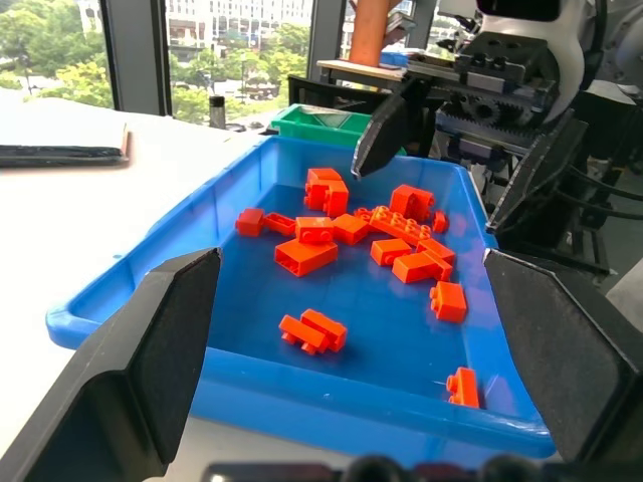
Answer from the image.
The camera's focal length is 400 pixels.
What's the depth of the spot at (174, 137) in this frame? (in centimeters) Roughly 63.4 cm
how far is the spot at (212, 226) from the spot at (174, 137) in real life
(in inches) Roughly 14.6 in
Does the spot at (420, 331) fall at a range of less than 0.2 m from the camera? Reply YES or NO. NO
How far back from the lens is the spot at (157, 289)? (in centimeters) Roughly 7.2 cm
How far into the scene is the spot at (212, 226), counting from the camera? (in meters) Roughly 0.330 m
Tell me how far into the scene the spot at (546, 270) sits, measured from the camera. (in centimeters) Roughly 7.6 cm
